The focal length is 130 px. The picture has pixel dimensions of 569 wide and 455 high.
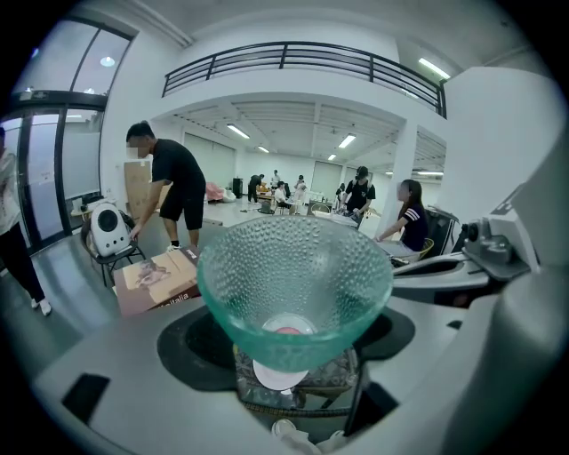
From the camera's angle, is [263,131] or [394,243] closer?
[394,243]

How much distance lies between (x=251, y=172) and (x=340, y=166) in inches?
161.98

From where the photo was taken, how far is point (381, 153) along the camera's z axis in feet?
11.998

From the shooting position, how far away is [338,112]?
2.172m

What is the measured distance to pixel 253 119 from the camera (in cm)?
306.7

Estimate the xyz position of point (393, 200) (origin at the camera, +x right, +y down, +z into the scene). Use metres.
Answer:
(1.677, -0.417, 1.769)

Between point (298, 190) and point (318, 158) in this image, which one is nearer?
point (298, 190)

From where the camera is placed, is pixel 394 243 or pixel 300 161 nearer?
pixel 394 243

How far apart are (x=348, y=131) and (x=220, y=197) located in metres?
4.796

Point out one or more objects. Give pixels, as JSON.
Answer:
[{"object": "cup", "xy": [293, 283]}]

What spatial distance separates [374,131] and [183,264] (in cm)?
408.2

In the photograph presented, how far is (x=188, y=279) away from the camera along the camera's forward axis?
249 mm

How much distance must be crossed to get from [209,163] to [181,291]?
222.94 inches

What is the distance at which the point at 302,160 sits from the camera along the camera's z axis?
18.375 feet

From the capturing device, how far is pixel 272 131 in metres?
3.768

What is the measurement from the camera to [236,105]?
7.670ft

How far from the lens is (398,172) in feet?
5.489

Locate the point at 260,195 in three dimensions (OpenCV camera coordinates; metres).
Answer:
(-1.006, -1.213, 5.128)
